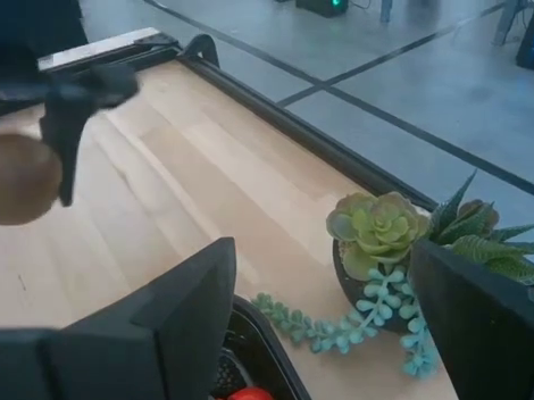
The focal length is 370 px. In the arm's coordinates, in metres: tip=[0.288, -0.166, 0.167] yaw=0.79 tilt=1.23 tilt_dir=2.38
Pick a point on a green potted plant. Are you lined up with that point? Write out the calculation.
Green potted plant: pixel (376, 225)
Going straight down, the gripper lands: below the picture
Offset right in the picture ~ 0.044 m
Offset up in the picture ~ 0.109 m
Picture right, in the arm's axes = (cos(yaw), sin(yaw)) = (cos(0.79), sin(0.79)) = (0.704, 0.710)
Picture up, in the arm's axes = (-sin(yaw), cos(yaw)) = (-0.710, 0.704)
Move = offset right * picture right + offset up * picture up = 0.044 * (0.704, 0.710) + 0.109 * (-0.710, 0.704) = (-0.046, 0.108) m
New position = tip + move = (0.288, -0.166) + (-0.046, 0.108) = (0.242, -0.058) m
Distance to move = sqrt((-0.046)**2 + 0.108**2) = 0.117 m
Lined up (within 0.02 m)? 0.117 >= 0.02, so no
